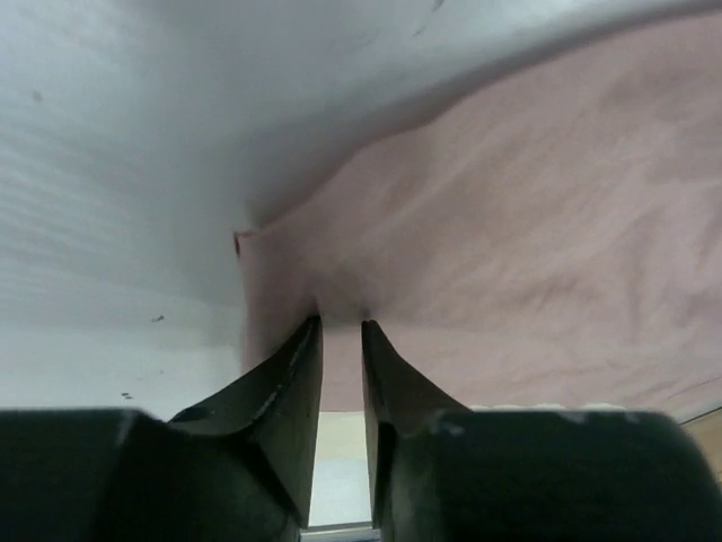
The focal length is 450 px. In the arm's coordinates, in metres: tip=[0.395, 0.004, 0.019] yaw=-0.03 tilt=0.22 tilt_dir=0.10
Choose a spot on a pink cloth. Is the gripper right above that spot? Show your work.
Pink cloth: pixel (527, 239)
Where the gripper would land: (342, 321)
Gap right in the picture ≈ 0.060 m
Gap up in the picture ≈ 0.026 m
Picture right, in the arm's axes = (cos(yaw), sin(yaw)) = (cos(-0.03), sin(-0.03)) = (1.000, -0.030)
Picture up, in the arm's axes = (-sin(yaw), cos(yaw)) = (0.030, 1.000)
Move = gap right * picture right + gap up * picture up = 0.060 * (1.000, -0.030) + 0.026 * (0.030, 1.000) = (0.061, 0.024) m
New position = tip + move = (0.395, 0.004) + (0.061, 0.024) = (0.456, 0.028) m
Length of the move = sqrt(0.061^2 + 0.024^2) = 0.066 m
Lined up (within 0.02 m)? 0.066 >= 0.02, so no
